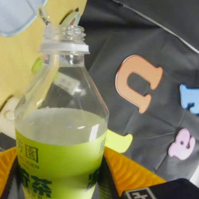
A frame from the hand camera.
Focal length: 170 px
What's the depth to pixel (56, 156)? Measure in centimetres. A rough figure will do. 9 cm
Say how far pixel (56, 156) is from pixel (179, 138). Measure in centimetres. A rough figure will do. 115 cm
Can you measure pixel (105, 0) to pixel (95, 115)? Measure in centimetres. A rough figure will do. 106 cm
